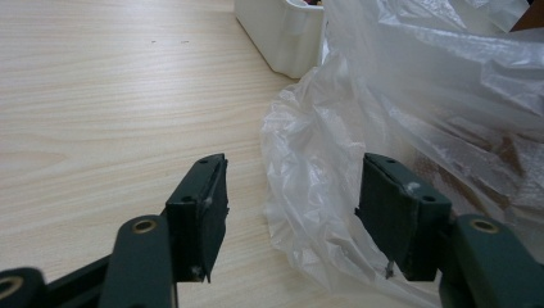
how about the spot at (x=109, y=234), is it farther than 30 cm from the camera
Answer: nope
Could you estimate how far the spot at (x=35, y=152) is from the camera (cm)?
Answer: That's 18.1 cm.
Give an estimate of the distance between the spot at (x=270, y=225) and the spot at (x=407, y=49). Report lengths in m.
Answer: About 0.125 m apart.
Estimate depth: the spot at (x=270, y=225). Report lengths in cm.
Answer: I'd estimate 17.5 cm.
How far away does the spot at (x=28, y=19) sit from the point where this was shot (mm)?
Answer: It's roughly 284 mm from the lens.
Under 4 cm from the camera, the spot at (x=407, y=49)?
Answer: nope
